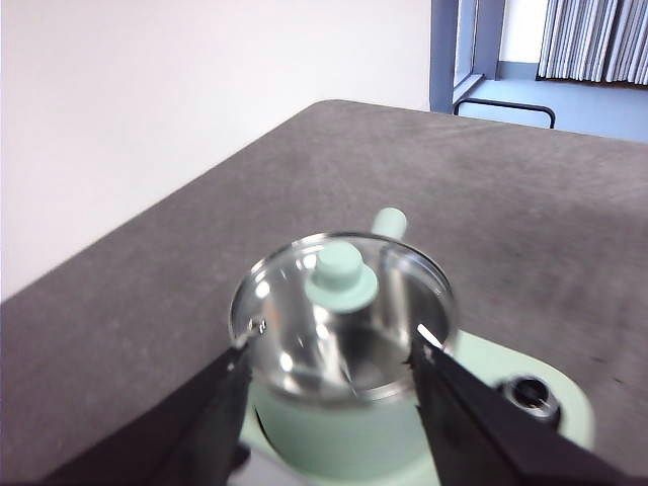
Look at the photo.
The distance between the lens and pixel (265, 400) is 28.9 cm.
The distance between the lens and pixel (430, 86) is 160.7 cm.
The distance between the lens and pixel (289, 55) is 92.4 cm.
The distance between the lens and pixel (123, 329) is 52.1 cm.
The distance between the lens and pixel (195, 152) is 78.3 cm.
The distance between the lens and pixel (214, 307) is 53.7 cm.
